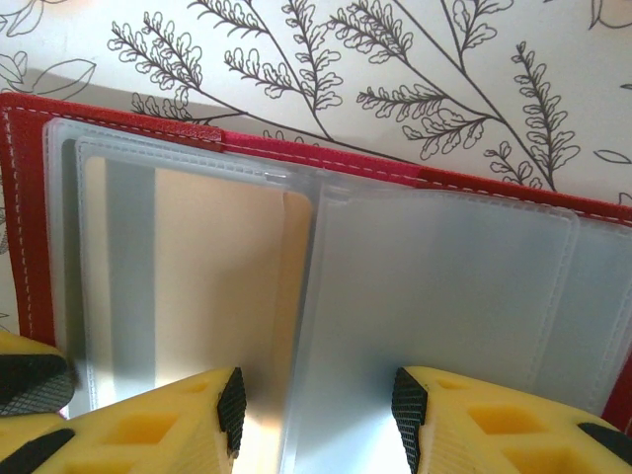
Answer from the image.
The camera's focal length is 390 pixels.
the red card holder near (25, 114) lateral side vs the fingertips ... left
the red card holder depth (millimeters) ... 90
